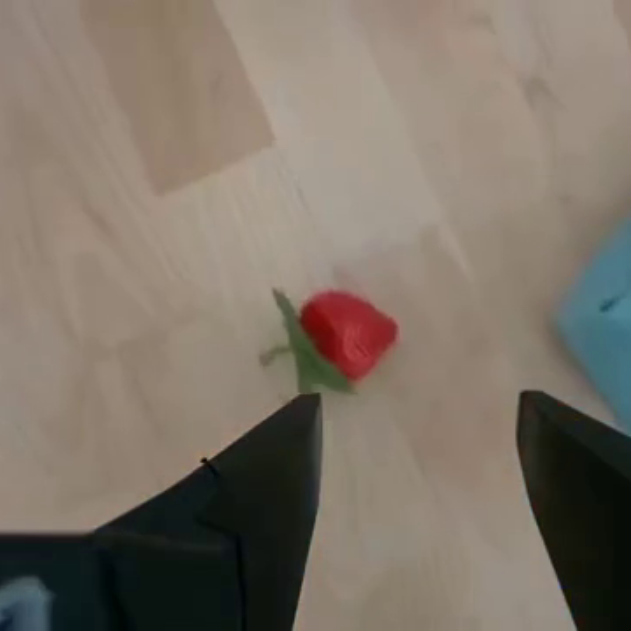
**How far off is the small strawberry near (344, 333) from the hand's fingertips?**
approx 7.7 centimetres

